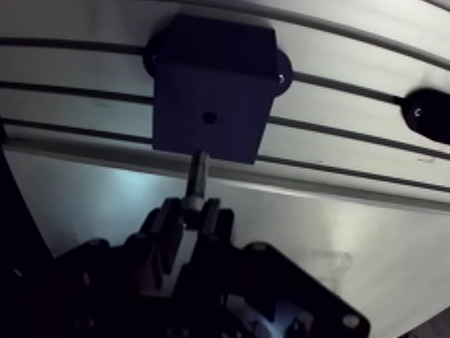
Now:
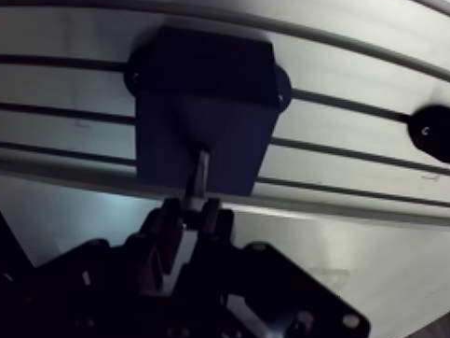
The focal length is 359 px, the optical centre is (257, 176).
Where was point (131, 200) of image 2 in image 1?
[147, 178]
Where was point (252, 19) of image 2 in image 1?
[258, 8]
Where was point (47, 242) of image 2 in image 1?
[63, 223]
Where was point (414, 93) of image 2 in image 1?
[406, 77]
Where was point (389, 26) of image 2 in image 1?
[380, 14]
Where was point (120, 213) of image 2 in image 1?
[136, 192]
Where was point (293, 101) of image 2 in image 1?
[294, 82]
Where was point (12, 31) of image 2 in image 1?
[42, 17]
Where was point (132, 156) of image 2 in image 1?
[149, 134]
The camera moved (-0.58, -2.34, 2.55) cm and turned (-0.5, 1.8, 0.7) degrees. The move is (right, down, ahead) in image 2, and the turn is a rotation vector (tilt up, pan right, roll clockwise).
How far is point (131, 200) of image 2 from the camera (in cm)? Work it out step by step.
In image 1: (147, 178)
Lens distortion: too large to triangulate
Estimated depth: about 32.7 cm
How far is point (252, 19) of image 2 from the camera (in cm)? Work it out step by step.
In image 1: (258, 8)
Lens distortion: too large to triangulate
Estimated depth: about 21.4 cm
